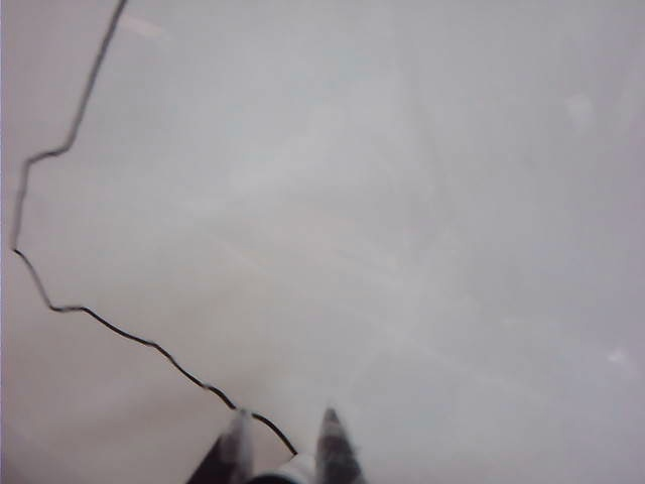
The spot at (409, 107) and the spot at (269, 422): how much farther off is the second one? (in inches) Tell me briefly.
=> by 1.8 inches
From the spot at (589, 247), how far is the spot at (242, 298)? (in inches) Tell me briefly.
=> My estimate is 5.1 inches.
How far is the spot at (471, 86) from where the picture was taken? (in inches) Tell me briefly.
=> Somewhere near 5.7 inches.
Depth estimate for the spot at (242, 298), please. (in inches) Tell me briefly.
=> Estimated at 7.7 inches.
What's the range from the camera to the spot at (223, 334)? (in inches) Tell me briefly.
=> Close to 8.0 inches.
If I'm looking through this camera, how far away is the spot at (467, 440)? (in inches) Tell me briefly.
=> I'd say 6.4 inches.
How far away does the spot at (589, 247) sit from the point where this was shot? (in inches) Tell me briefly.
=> 5.3 inches.
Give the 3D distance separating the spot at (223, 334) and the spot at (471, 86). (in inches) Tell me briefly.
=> It's about 5.5 inches.
